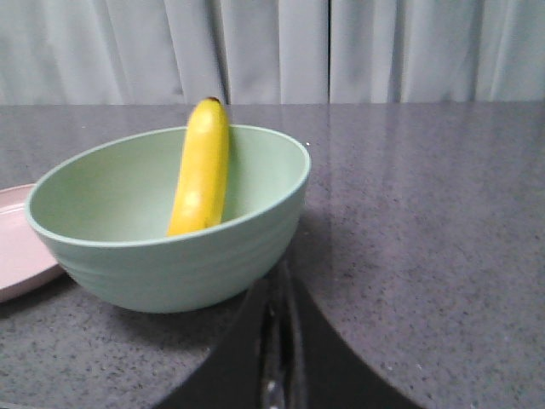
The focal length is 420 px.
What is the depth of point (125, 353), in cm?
28.5
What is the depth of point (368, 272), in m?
0.34
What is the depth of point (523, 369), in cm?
25.0
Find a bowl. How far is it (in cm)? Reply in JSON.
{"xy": [99, 209], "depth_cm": 35.9}
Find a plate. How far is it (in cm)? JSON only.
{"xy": [29, 266], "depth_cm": 37.8}
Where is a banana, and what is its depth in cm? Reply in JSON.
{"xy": [199, 199], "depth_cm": 33.1}
